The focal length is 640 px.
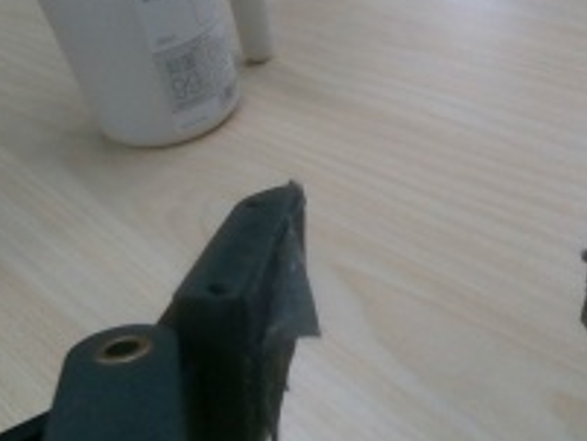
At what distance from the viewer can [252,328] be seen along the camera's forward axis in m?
0.073

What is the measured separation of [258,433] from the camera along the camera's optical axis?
0.253 ft

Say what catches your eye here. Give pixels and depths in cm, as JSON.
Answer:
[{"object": "cup", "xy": [138, 16], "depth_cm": 26.1}]

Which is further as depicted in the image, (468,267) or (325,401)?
(468,267)

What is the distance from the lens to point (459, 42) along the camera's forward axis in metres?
0.343

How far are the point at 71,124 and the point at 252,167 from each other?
0.113m

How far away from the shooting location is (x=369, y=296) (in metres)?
0.212

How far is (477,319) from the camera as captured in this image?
195 mm

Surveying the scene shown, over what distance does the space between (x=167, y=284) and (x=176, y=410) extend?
6.99 inches

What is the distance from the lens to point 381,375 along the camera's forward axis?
18.8 cm

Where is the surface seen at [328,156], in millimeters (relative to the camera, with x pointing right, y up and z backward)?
(16, 28, -278)

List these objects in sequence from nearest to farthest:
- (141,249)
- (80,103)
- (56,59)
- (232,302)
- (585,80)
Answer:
(232,302)
(141,249)
(585,80)
(80,103)
(56,59)

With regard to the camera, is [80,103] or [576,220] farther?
[80,103]

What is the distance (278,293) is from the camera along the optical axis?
8.5 cm

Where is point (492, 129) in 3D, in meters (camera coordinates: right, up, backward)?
(0.089, 0.040, -0.272)

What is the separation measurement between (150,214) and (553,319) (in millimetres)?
162

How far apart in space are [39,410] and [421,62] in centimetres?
23.7

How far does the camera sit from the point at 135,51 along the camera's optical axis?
10.67 inches
